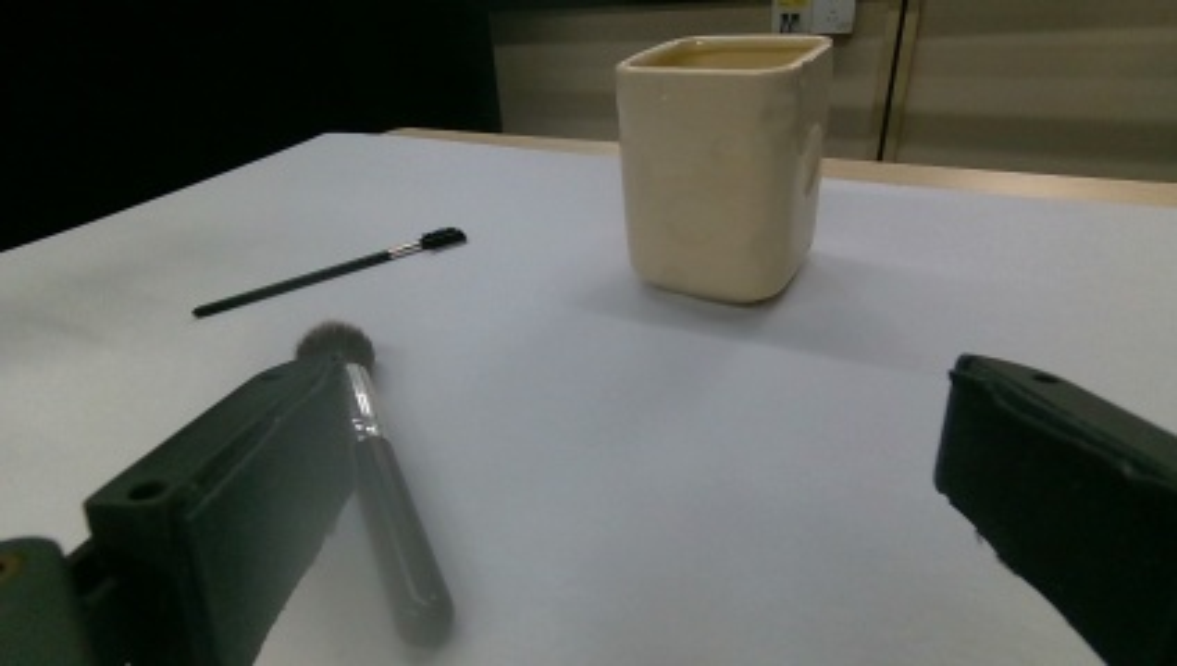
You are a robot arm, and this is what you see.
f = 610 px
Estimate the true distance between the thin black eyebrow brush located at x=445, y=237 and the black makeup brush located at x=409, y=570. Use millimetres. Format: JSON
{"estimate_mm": 257}
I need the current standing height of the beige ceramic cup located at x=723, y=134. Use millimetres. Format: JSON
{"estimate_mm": 110}
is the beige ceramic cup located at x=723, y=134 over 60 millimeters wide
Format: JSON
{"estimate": true}
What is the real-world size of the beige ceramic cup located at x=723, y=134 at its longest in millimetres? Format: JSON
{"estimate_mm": 134}
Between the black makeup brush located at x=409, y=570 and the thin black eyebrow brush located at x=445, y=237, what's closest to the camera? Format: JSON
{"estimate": "black makeup brush"}
